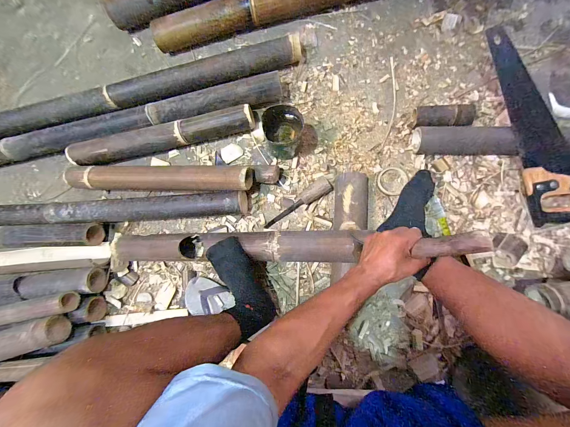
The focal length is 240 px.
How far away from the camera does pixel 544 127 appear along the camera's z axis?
0.527m

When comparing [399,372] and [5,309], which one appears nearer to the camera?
[399,372]

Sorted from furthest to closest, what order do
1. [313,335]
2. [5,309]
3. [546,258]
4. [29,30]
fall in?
[29,30]
[5,309]
[546,258]
[313,335]

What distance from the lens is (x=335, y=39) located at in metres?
0.691

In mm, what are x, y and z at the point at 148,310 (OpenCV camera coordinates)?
(-372, 264, 667)

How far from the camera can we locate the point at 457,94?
2.087 feet

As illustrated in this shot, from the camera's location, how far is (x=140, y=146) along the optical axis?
68.9 cm

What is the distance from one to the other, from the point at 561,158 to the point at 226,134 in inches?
30.95

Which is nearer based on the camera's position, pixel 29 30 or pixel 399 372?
pixel 399 372

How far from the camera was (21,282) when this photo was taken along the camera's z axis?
0.636 m

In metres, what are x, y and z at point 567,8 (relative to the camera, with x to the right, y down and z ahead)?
(0.719, -0.522, 0.620)

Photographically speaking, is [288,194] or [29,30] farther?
[29,30]

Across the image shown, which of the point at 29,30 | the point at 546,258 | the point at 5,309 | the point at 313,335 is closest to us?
the point at 313,335

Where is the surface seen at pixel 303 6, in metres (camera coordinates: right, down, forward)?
(0.052, -0.591, 0.693)

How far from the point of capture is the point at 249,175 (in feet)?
2.026

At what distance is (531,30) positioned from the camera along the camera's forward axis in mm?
626

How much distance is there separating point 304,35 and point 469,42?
1.454ft

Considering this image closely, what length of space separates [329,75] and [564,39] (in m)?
0.579

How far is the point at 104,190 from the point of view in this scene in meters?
0.718

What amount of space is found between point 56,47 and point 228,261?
91.9 centimetres

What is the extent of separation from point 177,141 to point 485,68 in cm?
83.8

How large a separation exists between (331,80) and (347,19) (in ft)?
0.614

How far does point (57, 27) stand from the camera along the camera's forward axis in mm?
817
